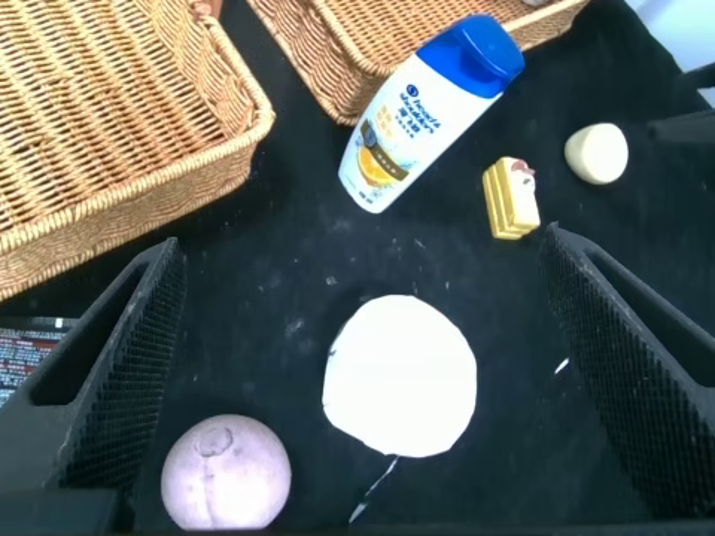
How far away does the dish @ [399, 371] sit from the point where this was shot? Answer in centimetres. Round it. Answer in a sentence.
The dish @ [399, 371] lies at roughly 31 cm from the camera.
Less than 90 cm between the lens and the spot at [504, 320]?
Yep
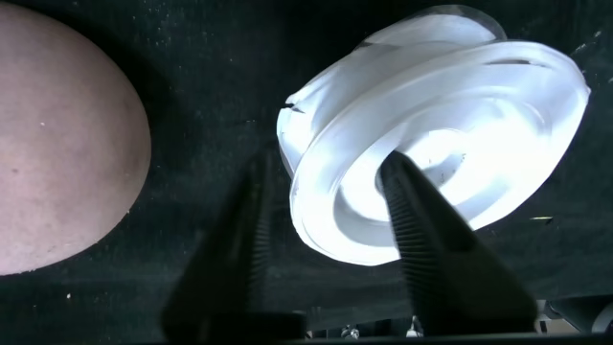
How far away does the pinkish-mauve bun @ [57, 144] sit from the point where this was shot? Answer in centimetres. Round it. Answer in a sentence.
The pinkish-mauve bun @ [57, 144] lies at roughly 7 cm from the camera.
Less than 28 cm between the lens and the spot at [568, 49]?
Yep
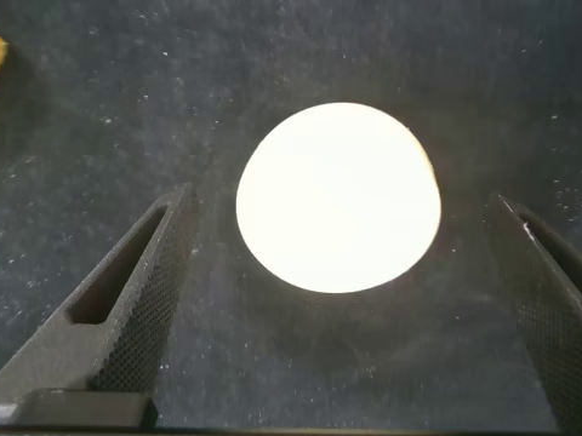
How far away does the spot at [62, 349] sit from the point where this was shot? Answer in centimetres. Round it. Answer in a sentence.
The spot at [62, 349] lies at roughly 7 cm from the camera.
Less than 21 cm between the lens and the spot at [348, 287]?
Yep
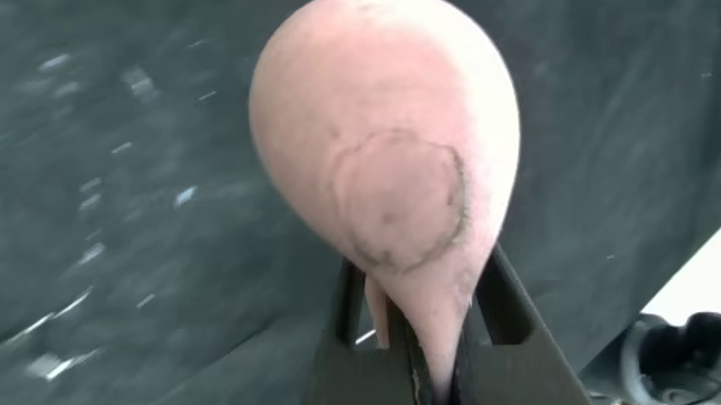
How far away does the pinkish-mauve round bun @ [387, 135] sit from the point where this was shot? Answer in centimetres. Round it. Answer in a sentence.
The pinkish-mauve round bun @ [387, 135] lies at roughly 7 cm from the camera.
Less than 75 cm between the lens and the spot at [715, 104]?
Yep
